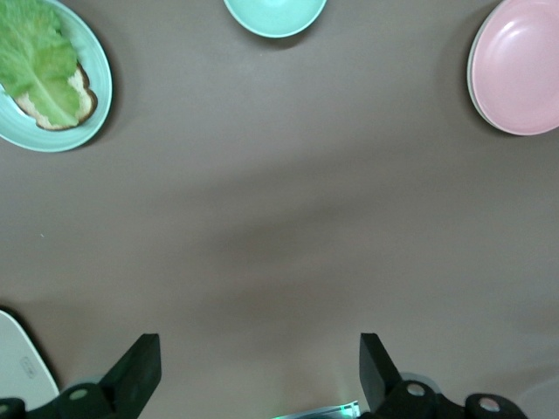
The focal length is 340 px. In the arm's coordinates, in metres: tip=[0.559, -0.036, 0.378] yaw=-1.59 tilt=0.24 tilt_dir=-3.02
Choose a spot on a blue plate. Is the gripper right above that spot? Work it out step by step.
Blue plate: pixel (268, 17)
Going straight down, the gripper lands at: (266, 174)
Offset right in the image ~ 0.010 m
Offset up in the image ~ 0.212 m
Image right, in the arm's axes = (cos(yaw), sin(yaw)) = (cos(-1.59), sin(-1.59)) = (-0.019, -1.000)
Image up, in the arm's axes = (-sin(yaw), cos(yaw)) = (1.000, -0.019)
Move = offset right * image right + offset up * image up = 0.010 * (-0.019, -1.000) + 0.212 * (1.000, -0.019) = (0.212, -0.014) m
Target = tip + move = (0.559, -0.036) + (0.212, -0.014) = (0.771, -0.050) m
Length of the move = sqrt(0.212**2 + (-0.014)**2) = 0.212 m
Lined up (within 0.02 m)? 0.212 >= 0.02, so no
